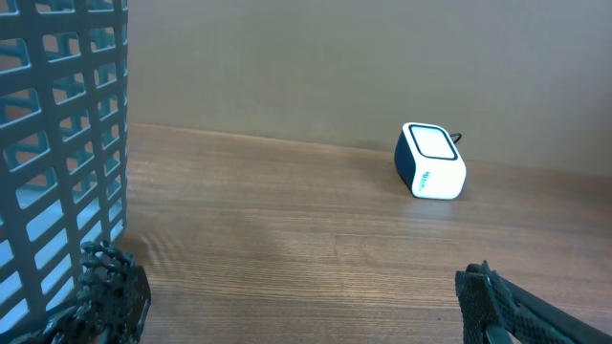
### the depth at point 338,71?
0.568 m

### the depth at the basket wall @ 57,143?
0.172 m

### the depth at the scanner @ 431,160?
0.487 m

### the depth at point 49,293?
0.194 m

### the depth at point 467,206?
0.501 m

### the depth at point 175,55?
0.535 m

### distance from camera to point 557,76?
0.599 m

